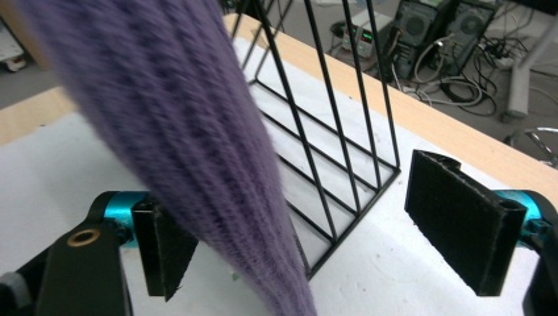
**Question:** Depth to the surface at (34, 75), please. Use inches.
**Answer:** About 58.7 inches.

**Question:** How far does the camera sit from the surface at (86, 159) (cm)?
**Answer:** About 26.4 centimeters.

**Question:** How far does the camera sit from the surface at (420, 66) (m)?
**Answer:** About 1.421 meters.

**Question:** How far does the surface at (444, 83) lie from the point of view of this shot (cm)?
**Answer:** About 139.2 centimeters.

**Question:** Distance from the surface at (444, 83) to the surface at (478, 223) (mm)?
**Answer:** About 1566 millimeters.

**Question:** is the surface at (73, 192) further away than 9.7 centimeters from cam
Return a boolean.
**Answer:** True

